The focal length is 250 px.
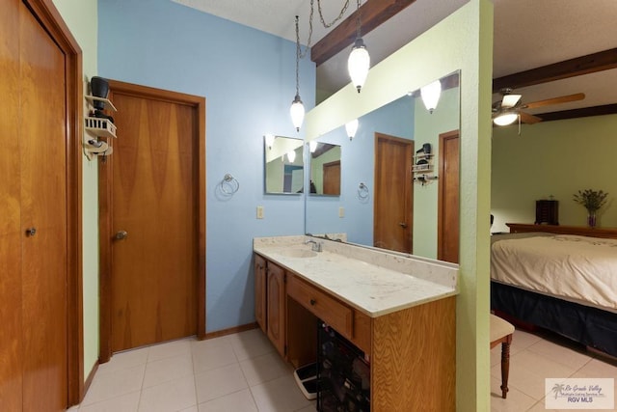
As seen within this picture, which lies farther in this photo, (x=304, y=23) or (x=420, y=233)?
(x=304, y=23)

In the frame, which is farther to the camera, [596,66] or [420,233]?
[596,66]

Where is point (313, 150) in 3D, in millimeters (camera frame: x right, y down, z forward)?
(54, -567, 2547)

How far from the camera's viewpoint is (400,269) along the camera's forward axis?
1.58 metres

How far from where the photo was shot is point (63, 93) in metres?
1.43

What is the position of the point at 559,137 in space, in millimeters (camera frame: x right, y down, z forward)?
(4451, -1213, 4449)

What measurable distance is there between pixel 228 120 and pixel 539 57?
3333 millimetres

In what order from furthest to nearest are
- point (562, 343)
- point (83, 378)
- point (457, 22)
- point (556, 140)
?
point (556, 140) > point (562, 343) > point (83, 378) > point (457, 22)

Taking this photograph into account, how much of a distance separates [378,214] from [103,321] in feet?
7.30

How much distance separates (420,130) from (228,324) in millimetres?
2258

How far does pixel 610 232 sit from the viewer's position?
147 inches

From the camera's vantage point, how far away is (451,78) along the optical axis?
130cm

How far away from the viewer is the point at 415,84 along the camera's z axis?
152cm

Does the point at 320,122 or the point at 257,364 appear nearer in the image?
the point at 257,364

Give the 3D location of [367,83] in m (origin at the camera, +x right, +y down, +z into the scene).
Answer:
(0.45, -0.92, 1.89)

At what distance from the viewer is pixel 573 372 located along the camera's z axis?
1.82 m

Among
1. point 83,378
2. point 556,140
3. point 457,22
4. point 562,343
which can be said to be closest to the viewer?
point 457,22

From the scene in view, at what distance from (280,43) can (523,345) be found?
3.58 m

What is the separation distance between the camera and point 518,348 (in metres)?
2.13

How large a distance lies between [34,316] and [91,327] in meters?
0.69

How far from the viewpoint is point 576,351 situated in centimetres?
208

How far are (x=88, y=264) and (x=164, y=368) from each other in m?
0.91

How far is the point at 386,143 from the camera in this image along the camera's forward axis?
1.88m
